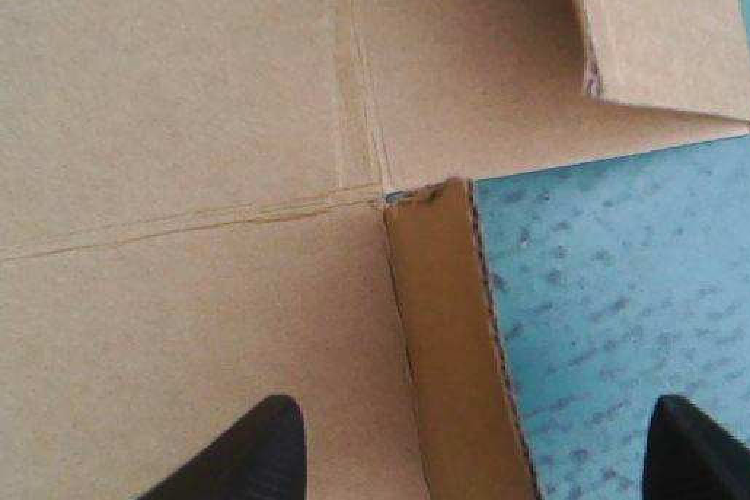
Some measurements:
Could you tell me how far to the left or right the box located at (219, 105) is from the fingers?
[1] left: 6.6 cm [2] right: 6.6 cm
1

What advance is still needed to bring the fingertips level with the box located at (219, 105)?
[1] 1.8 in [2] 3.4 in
2

